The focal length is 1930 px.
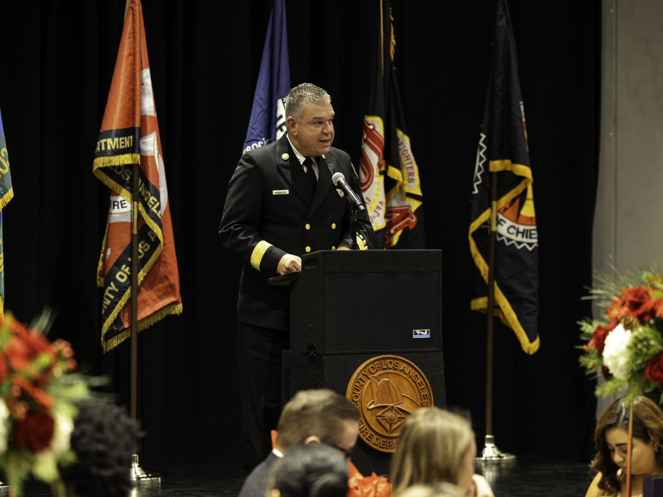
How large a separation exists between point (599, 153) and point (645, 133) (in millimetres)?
401

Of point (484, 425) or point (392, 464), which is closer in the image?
point (392, 464)

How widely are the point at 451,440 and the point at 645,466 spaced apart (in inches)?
96.2

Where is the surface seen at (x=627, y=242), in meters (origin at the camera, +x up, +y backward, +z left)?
(0.04, -12.48, -1.91)

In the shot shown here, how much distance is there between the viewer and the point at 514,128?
1160 cm

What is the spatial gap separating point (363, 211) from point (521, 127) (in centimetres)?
440

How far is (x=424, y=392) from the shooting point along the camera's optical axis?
22.3 feet

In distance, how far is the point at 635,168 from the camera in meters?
12.5

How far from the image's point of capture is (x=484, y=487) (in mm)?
4591

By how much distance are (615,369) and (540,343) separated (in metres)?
8.56

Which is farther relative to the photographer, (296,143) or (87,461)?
(296,143)

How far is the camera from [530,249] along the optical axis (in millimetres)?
11695

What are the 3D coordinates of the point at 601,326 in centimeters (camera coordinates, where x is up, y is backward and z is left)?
(-20, -494, -69)

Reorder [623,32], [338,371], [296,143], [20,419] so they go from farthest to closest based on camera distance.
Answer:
[623,32], [296,143], [338,371], [20,419]

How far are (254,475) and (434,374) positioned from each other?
219 centimetres

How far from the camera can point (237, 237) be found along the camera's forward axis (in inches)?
294

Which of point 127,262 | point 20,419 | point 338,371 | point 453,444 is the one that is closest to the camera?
point 20,419

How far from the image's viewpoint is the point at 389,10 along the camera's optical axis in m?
11.3

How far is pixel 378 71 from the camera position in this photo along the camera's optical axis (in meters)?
11.3

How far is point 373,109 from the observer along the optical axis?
11.3 m

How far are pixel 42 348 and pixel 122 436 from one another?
1.19 feet

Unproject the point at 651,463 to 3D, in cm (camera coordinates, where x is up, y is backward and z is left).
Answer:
(-70, -631, -104)

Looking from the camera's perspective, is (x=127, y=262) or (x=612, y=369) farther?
(x=127, y=262)
